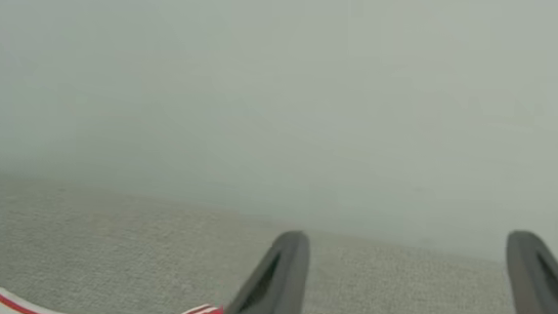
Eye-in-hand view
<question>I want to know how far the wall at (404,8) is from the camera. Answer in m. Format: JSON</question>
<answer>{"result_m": 0.500}</answer>
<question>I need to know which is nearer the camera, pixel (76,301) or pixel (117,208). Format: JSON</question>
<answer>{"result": "pixel (76,301)"}</answer>
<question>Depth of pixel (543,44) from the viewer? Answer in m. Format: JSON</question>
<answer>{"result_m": 0.463}</answer>
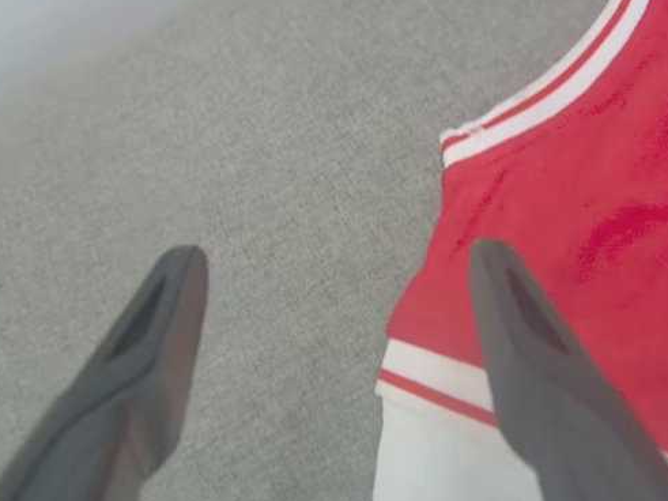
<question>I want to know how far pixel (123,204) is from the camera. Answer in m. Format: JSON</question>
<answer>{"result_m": 0.283}</answer>
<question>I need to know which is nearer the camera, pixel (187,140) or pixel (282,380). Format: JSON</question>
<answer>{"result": "pixel (282,380)"}</answer>
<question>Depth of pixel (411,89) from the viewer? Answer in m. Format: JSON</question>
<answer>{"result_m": 0.269}</answer>
